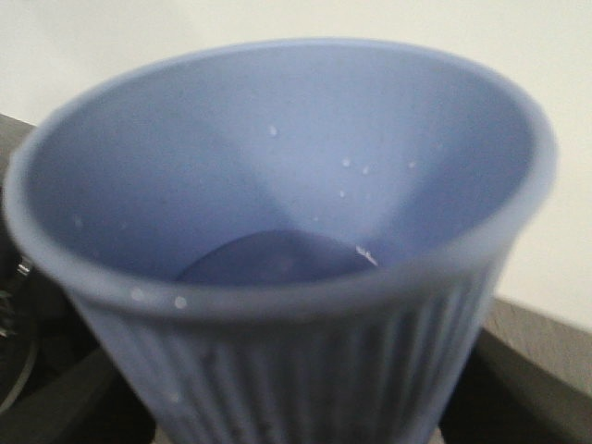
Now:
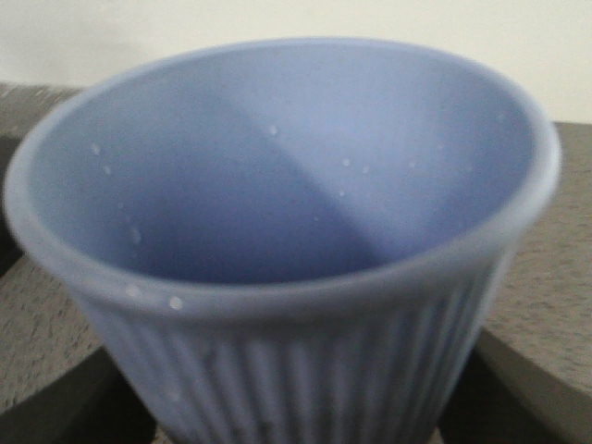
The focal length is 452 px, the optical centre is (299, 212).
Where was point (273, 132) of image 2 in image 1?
moved
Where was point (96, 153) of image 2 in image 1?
moved
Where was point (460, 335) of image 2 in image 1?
on the gripper
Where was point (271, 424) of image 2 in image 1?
moved
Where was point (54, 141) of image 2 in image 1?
moved
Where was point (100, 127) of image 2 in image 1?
moved
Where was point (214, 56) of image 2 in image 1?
moved
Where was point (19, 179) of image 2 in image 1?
moved
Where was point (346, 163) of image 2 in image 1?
moved
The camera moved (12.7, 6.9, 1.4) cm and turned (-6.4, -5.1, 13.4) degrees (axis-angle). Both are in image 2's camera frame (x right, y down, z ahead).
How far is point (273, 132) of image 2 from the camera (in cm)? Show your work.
Match in image 1: it moved, so can't triangulate
Depth: about 11.2 cm
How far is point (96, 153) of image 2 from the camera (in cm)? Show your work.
Match in image 1: it moved, so can't triangulate
Depth: about 8.7 cm
